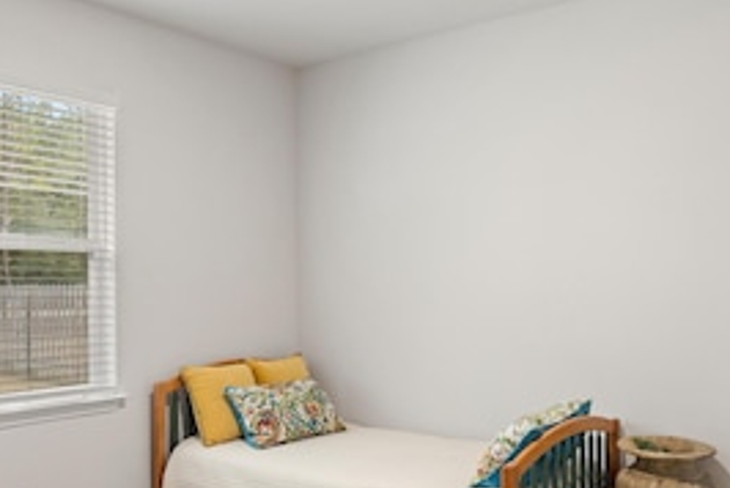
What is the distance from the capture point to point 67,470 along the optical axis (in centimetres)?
333

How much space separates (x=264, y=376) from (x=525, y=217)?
5.08 feet

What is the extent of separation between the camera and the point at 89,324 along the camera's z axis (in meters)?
3.51

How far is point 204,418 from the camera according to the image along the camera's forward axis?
3.62 m

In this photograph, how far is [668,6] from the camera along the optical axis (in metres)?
3.26

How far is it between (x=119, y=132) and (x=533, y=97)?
1.92 m

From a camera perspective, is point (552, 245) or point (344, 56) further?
point (344, 56)

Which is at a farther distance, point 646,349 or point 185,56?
point 185,56

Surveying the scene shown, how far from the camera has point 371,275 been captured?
4.20 metres

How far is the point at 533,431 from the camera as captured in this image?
279 cm

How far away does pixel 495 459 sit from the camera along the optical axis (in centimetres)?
284

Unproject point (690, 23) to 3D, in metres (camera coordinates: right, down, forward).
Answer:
(1.32, -0.89, 3.20)

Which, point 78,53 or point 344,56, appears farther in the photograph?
point 344,56

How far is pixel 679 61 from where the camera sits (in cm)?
322

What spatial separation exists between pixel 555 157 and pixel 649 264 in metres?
0.65

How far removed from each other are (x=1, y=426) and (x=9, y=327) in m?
0.40

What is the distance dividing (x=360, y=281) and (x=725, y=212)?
1887 millimetres

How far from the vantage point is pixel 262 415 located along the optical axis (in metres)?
3.60

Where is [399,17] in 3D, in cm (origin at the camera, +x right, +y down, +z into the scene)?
(17, -108, 377)

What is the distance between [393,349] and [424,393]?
29 cm

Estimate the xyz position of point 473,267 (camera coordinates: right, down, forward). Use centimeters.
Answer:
(53, 12, 380)
